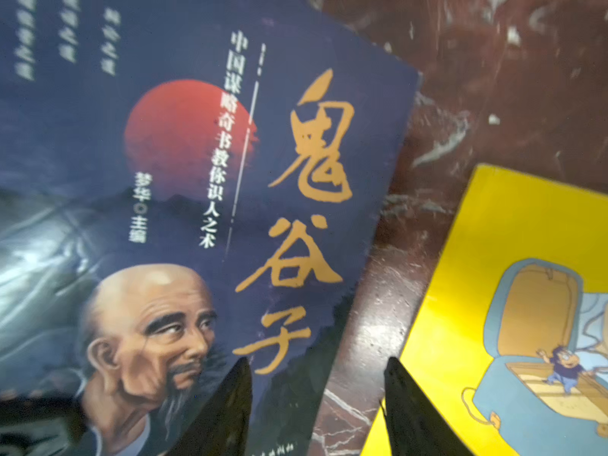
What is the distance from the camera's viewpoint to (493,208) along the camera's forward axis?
13.0cm

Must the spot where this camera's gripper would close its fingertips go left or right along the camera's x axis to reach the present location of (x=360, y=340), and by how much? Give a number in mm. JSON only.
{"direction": "right", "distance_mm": 36}

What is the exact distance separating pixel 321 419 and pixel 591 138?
23.5cm

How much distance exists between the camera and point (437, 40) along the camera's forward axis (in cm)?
14.6

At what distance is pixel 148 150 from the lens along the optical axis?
83 millimetres

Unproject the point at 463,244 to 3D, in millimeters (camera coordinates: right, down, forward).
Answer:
(88, 8, 138)

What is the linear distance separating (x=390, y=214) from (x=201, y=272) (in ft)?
0.39

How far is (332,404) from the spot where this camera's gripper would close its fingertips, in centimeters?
12.5

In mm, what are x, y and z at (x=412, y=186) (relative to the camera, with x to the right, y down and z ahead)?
(69, -25, 158)

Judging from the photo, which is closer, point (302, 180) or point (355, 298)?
point (302, 180)

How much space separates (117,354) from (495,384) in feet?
0.59

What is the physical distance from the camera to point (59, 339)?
0.294 ft

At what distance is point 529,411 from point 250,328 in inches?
5.92

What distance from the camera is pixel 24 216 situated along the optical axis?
0.08m

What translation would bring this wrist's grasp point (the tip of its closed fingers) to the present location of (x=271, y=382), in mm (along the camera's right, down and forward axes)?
(-21, 24, 36)

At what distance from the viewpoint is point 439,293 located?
0.14 m

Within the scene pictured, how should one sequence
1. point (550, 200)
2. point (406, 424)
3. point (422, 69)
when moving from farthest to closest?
point (422, 69) → point (550, 200) → point (406, 424)

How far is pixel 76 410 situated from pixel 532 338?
20.3 centimetres

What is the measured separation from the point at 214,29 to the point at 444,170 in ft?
0.44

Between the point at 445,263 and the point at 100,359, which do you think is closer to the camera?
the point at 100,359

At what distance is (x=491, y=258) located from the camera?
0.13 metres

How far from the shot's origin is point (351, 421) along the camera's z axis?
18.9 cm

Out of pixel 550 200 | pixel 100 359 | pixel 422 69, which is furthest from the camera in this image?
pixel 422 69

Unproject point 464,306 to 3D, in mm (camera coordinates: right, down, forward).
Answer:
(90, 41, 140)

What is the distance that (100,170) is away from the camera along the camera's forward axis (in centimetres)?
8.0

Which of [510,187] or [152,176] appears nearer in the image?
[152,176]

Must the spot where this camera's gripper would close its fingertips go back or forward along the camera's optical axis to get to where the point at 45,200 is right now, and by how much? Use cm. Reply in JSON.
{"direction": "back", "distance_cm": 1.8}
